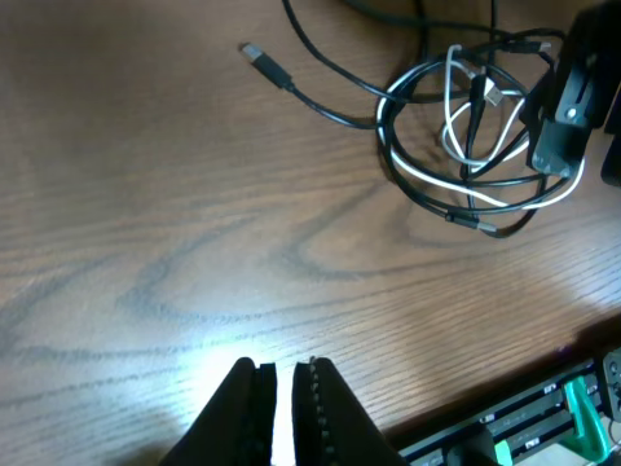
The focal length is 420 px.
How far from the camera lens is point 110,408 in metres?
0.277

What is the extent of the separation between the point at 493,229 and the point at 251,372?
347mm

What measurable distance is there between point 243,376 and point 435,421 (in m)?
0.334

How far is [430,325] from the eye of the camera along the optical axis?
36.4 centimetres

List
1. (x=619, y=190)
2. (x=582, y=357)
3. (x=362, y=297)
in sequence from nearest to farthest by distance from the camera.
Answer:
(x=362, y=297)
(x=582, y=357)
(x=619, y=190)

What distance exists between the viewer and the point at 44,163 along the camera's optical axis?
0.261m

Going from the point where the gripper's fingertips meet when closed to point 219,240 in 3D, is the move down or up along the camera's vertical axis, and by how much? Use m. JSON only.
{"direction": "up", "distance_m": 0.029}

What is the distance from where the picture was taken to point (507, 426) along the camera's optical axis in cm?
36.9

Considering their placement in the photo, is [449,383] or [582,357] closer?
[449,383]

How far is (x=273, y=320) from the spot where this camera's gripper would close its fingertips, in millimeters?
225

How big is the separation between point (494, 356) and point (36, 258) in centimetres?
37.9

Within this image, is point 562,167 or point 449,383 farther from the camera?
point 449,383

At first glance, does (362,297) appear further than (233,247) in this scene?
Yes

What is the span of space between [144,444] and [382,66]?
13.30 inches

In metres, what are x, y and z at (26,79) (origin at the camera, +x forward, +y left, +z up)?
(0.257, 0.183, 0.099)

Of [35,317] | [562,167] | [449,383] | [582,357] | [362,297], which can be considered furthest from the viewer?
[582,357]

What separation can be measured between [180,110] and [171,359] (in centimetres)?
17.5

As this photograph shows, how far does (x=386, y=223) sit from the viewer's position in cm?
34.8

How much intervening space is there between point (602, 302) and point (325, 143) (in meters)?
0.329

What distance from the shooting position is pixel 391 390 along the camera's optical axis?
0.352 m

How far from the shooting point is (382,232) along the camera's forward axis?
34.7cm

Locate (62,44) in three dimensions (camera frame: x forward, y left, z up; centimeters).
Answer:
(26.4, 16.3, 12.4)

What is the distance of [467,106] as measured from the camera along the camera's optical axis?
1.217ft

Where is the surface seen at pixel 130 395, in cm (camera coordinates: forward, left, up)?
(28.2, 12.5, -11.2)

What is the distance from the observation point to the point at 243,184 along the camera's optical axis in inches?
12.09

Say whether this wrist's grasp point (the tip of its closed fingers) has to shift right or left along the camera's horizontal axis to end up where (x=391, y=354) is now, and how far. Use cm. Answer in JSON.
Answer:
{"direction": "right", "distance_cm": 7.3}

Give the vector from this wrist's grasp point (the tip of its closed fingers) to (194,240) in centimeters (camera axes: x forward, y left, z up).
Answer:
(20.1, 7.6, 2.9)
